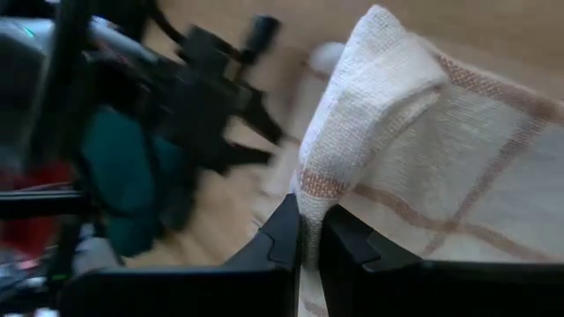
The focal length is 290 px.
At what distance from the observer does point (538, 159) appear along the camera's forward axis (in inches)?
6.37

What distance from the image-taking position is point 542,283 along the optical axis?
1.33 inches

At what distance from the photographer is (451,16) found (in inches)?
7.98

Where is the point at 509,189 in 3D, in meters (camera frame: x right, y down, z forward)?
(0.136, 0.018, 0.169)

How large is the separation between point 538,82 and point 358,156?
163 millimetres

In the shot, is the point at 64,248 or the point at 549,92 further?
the point at 64,248

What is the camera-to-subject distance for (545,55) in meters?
0.171

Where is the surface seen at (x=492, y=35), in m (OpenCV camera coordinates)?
(0.140, -0.082, 0.188)

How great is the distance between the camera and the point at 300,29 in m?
0.281

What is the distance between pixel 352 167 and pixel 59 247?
0.720 m

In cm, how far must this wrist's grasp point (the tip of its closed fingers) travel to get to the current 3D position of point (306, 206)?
2.0

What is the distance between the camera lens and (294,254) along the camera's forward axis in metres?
0.062

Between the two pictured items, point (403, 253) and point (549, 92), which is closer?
point (403, 253)

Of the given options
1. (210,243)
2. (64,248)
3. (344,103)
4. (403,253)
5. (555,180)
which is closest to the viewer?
(403,253)

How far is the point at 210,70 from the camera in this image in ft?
0.601

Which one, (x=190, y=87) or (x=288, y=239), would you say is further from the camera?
(x=190, y=87)

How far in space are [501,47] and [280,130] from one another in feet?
0.565

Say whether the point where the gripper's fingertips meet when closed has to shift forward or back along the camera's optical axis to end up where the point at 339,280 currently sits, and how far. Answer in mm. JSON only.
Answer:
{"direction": "back", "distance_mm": 38}

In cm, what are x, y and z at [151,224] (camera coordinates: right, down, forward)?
(-18.1, 8.9, 39.1)

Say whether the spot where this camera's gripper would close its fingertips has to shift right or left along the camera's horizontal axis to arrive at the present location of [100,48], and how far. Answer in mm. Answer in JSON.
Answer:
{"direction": "left", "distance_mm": 124}

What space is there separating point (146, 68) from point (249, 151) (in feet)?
0.334

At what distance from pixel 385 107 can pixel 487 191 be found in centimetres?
13.4

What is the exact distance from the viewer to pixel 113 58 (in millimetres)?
187

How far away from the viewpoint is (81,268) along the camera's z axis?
1.879ft

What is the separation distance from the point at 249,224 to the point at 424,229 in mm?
178

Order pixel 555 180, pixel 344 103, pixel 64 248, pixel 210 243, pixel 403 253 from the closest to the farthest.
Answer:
pixel 403 253, pixel 344 103, pixel 555 180, pixel 210 243, pixel 64 248

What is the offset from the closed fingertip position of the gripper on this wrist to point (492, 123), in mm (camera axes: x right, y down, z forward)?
(114, -40, 58)
